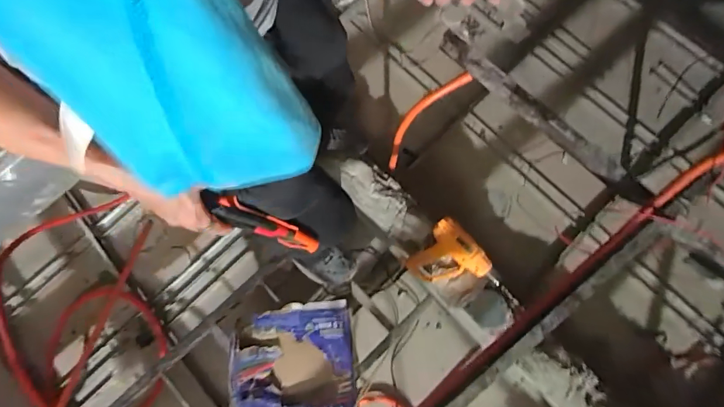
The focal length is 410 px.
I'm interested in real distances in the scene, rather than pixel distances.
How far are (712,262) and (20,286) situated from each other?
2148 mm

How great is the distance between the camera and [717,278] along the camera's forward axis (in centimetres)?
87.3

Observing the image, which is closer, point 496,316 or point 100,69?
point 100,69

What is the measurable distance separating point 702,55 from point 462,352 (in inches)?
65.88

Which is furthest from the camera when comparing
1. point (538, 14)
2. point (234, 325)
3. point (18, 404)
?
point (538, 14)

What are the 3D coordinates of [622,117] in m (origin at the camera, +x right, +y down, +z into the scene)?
(1.130, -0.372, 1.758)

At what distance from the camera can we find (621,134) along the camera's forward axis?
5.664 ft

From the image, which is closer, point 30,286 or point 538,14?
point 30,286

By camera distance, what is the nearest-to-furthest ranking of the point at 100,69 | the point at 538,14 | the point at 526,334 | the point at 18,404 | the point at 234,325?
the point at 100,69, the point at 526,334, the point at 234,325, the point at 18,404, the point at 538,14

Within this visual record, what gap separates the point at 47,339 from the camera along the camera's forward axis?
148.3cm

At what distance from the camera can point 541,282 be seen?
1499mm

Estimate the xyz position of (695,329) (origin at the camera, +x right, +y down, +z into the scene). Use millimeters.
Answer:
(1318, 498, 1601)

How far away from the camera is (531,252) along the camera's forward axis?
157.2cm

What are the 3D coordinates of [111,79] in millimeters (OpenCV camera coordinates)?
(-100, -49, 161)

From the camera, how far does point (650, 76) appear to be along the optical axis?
1915 millimetres

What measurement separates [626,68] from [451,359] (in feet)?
4.890

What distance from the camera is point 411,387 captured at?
1378 mm

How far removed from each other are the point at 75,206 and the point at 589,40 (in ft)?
7.663

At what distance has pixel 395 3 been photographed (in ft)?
6.104

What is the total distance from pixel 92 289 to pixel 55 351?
26.8 centimetres

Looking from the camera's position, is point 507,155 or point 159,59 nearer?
point 159,59

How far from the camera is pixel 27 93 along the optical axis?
341 millimetres

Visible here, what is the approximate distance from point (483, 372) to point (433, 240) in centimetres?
57.7
